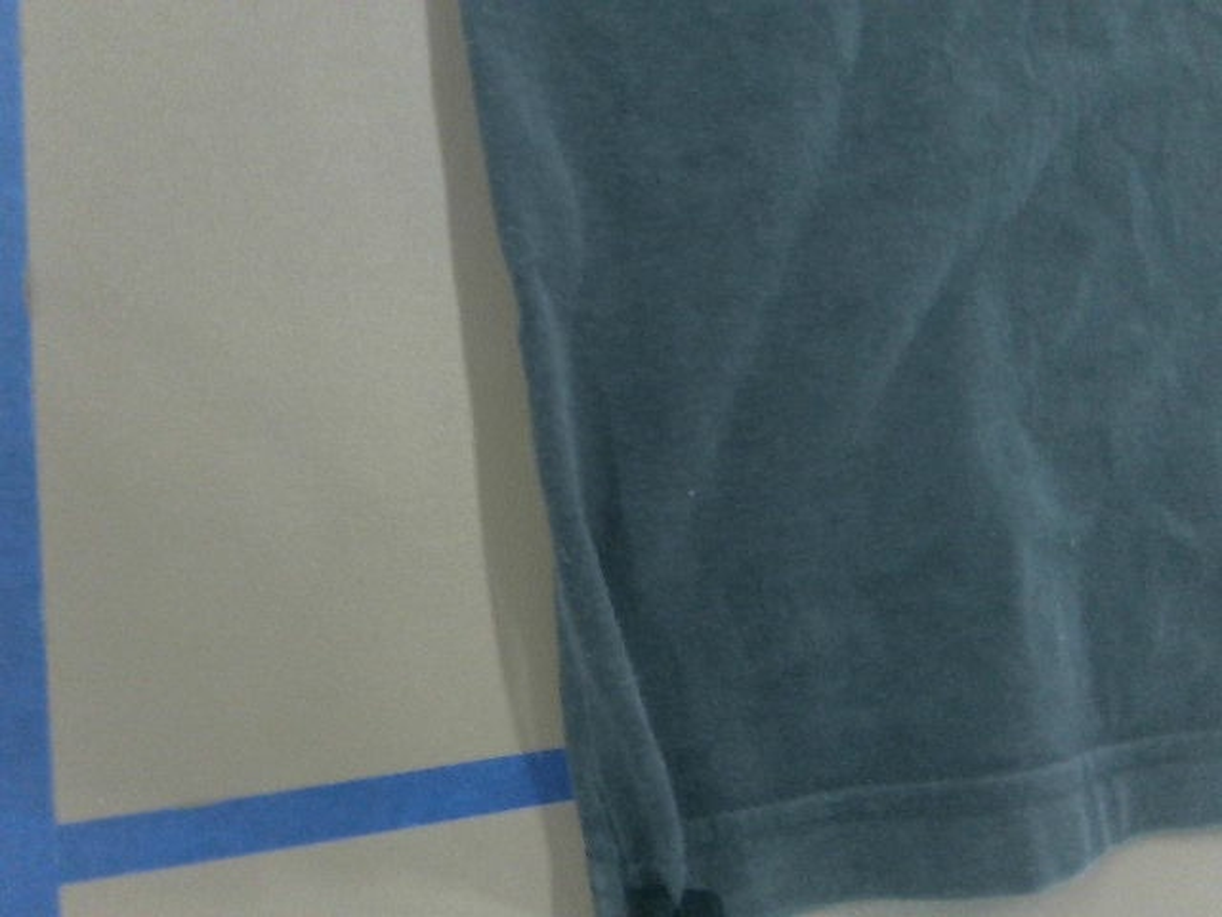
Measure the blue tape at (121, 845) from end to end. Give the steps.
Physical size: about 8.6 cm
Opposite edges: (60, 855), (567, 776)
Size in the image = sqrt((567 - 60)^2 + (855 - 776)^2) = 513 px
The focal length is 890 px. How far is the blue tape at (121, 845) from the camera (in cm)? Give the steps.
Depth = focal length * physical size / size in the image = 890 * 8.6 / 513 = 14.9 cm
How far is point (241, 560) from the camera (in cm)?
15.6
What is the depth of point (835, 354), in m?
0.184
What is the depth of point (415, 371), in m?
0.166
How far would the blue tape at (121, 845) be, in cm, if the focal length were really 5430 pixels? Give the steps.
Depth = focal length * physical size / size in the image = 5430 * 8.6 / 513 = 91.0 cm
